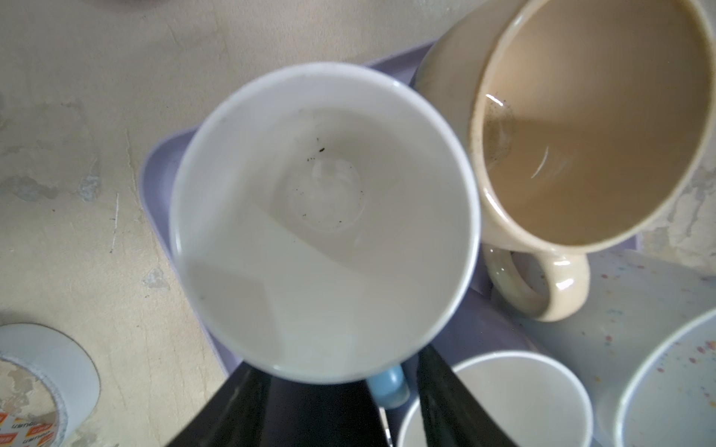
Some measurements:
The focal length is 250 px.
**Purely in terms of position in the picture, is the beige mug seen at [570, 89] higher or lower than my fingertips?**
Higher

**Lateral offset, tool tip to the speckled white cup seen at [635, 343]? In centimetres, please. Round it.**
Right 11 cm

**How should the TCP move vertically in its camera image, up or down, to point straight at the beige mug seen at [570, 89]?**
Up

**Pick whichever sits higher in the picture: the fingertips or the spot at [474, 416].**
The fingertips

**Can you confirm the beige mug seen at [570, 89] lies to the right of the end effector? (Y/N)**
Y

